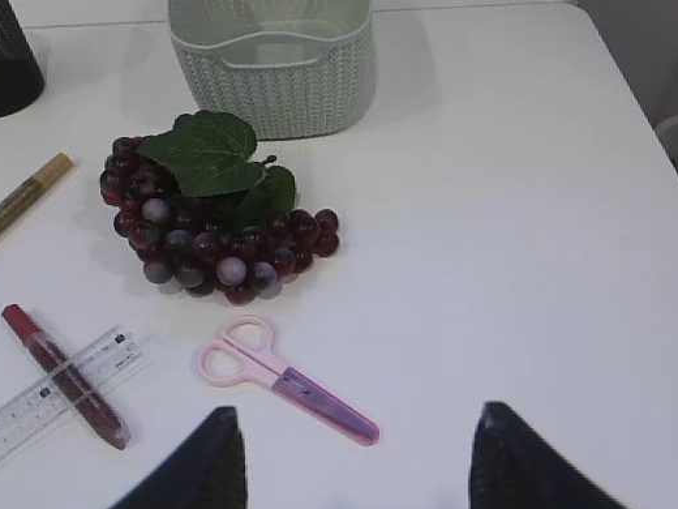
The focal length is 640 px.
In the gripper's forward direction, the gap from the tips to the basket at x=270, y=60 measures 38.4 cm.
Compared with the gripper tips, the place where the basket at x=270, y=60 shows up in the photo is higher.
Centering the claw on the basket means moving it 5.2 cm left and 3.1 cm up.
